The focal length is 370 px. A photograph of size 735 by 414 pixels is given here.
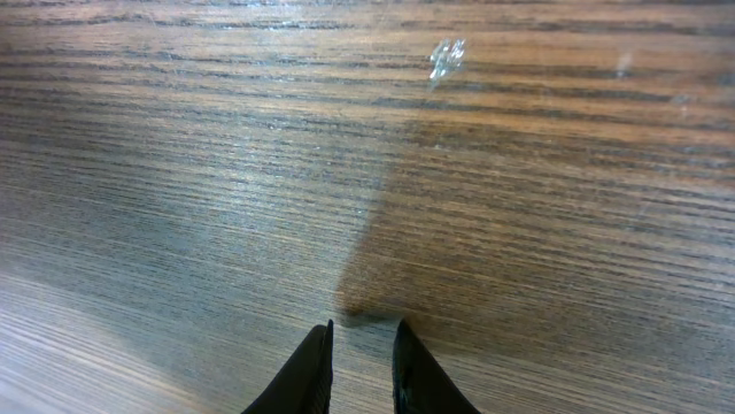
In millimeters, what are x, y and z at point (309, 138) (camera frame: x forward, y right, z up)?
(72, -11, 13)

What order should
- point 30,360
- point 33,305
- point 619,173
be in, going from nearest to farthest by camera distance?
point 619,173, point 33,305, point 30,360

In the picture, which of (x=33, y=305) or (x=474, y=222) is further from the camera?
(x=33, y=305)

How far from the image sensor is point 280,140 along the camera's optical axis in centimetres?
7.5

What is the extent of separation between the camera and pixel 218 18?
65mm

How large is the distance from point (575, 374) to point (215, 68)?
0.327 feet

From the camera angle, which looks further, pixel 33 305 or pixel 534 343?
pixel 33 305

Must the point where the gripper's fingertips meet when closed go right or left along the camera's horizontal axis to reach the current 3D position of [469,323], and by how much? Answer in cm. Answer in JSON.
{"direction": "right", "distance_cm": 2.4}

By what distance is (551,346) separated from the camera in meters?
0.081

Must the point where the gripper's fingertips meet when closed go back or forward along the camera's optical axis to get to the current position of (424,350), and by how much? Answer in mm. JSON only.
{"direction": "back", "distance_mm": 17}

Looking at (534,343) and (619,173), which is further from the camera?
(534,343)

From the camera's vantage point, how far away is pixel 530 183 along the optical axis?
6.3cm

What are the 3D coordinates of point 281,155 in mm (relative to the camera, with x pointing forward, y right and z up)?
(76, -17, 10)

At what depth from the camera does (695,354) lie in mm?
70

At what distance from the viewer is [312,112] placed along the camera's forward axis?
69 mm

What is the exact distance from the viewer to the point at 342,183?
0.075 metres

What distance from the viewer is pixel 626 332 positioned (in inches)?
2.86

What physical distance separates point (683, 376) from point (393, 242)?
2.51 inches

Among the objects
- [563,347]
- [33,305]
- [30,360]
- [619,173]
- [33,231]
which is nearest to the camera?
[619,173]

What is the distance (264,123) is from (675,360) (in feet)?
0.306

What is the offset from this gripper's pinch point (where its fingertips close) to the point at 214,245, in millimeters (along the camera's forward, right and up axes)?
(5, -40, 24)

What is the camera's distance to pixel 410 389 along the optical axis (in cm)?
6.9

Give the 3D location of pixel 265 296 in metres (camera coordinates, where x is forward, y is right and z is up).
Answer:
(0.104, -0.027, -0.025)

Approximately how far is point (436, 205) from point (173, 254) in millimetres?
80

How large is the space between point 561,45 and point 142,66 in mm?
77

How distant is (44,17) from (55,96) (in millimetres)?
19

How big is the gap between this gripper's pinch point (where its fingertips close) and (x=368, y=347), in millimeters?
8
